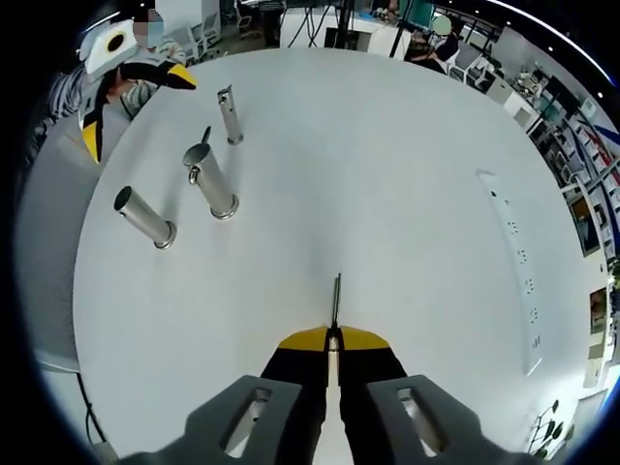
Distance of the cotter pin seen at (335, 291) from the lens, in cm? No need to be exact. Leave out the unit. 14
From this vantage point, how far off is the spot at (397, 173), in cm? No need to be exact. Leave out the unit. 19
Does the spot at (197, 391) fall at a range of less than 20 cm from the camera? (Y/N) Y.
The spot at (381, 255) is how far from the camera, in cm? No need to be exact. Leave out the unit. 16
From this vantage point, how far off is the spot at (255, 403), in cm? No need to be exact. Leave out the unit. 5
